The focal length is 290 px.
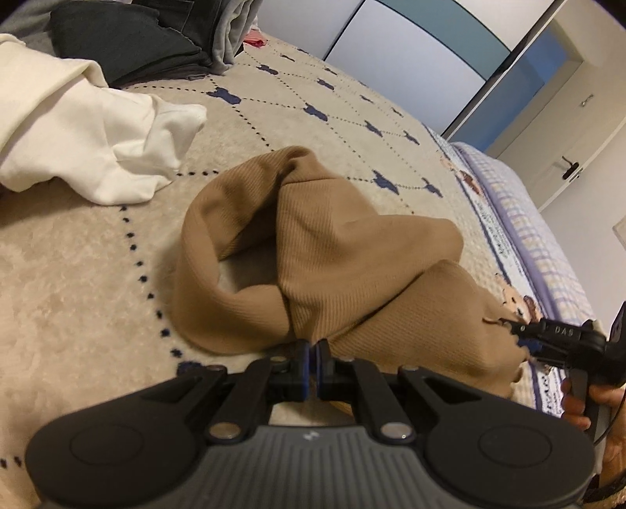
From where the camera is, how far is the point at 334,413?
0.637 ft

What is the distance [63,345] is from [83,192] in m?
0.116

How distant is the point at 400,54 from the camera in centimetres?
124.2

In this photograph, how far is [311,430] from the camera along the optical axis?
0.061m

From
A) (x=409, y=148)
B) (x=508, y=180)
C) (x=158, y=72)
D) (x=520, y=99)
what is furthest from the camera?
(x=520, y=99)

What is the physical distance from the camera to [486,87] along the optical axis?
1.281 meters

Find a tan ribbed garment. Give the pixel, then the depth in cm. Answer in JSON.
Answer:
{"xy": [344, 266], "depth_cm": 17.7}

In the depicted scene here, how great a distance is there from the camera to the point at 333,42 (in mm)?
1248

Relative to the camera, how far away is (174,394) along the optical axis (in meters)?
0.077

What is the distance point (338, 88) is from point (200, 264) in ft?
2.752

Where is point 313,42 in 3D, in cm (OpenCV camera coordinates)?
(1.5, -131.1, 126.2)

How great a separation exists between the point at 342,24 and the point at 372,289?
1710 mm

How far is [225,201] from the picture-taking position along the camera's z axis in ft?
0.577

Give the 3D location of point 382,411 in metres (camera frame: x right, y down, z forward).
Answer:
(0.018, 0.035, 0.068)

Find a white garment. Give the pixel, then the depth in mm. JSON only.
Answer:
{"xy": [98, 129], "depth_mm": 166}

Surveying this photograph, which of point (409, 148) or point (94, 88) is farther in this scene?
point (409, 148)

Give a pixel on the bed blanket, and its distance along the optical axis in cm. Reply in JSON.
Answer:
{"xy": [78, 274], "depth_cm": 15.3}

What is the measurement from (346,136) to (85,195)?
0.487 metres

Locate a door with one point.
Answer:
(567, 129)

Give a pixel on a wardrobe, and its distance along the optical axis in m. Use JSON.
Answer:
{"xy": [411, 58], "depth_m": 1.248}

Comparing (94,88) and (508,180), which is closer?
(94,88)

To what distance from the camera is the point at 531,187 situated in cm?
169.4
